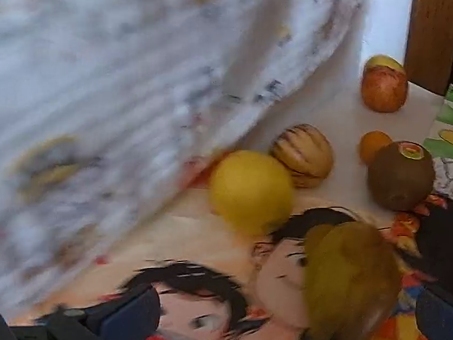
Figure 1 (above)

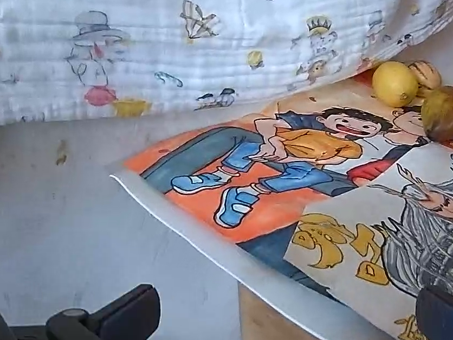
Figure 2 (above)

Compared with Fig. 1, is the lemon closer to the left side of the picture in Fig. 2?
no
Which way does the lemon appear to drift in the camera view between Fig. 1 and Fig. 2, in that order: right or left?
right
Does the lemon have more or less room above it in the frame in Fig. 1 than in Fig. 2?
more
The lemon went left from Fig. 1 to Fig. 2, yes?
no
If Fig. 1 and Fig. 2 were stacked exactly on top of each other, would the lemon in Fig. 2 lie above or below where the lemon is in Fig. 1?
above
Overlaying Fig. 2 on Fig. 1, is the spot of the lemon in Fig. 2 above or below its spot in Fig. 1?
above
